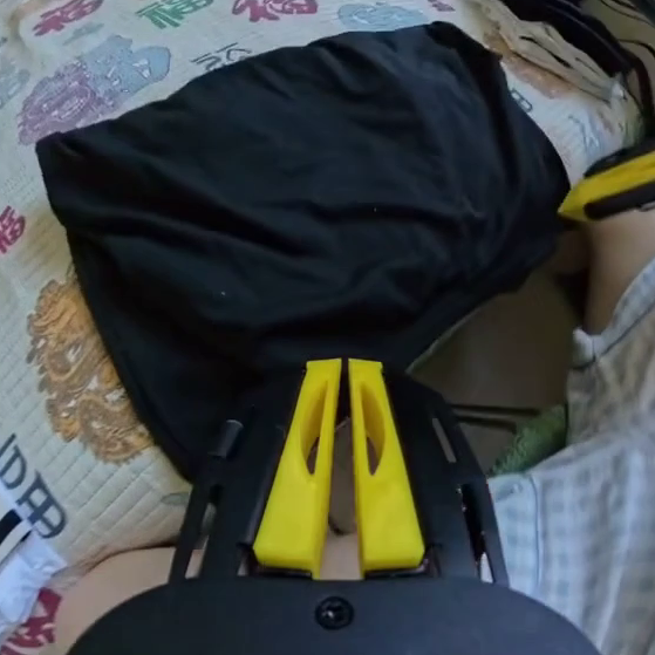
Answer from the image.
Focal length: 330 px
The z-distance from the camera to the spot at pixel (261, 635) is 0.038 m.
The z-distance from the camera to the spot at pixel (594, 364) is 0.267 m.
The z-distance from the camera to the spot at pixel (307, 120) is 0.263 m.
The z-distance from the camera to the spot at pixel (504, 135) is 0.308 m.
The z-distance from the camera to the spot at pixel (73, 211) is 0.208 m.
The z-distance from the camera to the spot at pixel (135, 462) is 0.204 m.
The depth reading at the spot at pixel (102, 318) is 0.214 m.
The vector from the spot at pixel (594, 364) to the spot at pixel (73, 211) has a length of 0.496 m.
